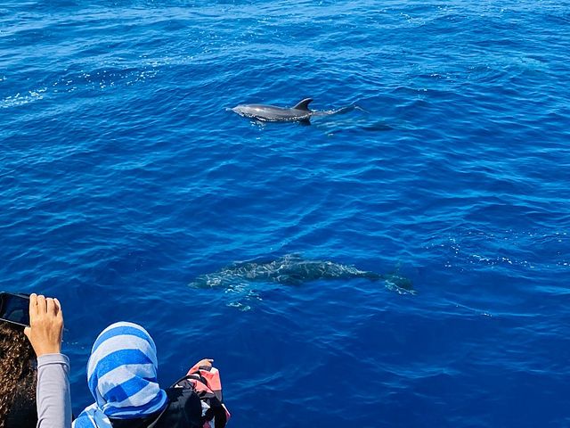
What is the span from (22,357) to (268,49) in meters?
25.2

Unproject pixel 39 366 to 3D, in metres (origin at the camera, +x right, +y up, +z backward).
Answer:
(-1.65, -1.02, -4.47)

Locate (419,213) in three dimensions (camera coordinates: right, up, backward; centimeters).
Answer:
(327, 1, -1619)

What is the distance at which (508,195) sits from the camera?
664 inches

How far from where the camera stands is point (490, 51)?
2711 centimetres

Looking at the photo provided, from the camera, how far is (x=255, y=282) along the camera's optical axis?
13.6m

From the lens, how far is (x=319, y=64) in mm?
26438

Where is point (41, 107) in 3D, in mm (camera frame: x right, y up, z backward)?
(-8553, 3737, -23297)

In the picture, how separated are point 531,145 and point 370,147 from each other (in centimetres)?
479

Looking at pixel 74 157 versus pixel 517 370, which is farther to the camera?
pixel 74 157

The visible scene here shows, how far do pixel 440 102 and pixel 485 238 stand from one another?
8881 millimetres

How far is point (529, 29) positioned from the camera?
98.0ft

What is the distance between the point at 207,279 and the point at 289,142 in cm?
790

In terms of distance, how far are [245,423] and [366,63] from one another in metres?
19.1

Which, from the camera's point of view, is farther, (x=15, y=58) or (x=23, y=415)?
(x=15, y=58)

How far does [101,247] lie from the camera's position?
49.8ft

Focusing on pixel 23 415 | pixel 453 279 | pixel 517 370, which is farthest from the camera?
pixel 453 279

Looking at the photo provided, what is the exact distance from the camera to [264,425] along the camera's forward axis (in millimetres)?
10195

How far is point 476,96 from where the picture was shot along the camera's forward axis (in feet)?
75.9

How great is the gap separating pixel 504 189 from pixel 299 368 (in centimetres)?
866

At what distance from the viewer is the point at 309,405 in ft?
34.6

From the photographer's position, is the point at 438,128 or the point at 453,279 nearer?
the point at 453,279

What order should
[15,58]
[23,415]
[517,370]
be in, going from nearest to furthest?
[23,415]
[517,370]
[15,58]
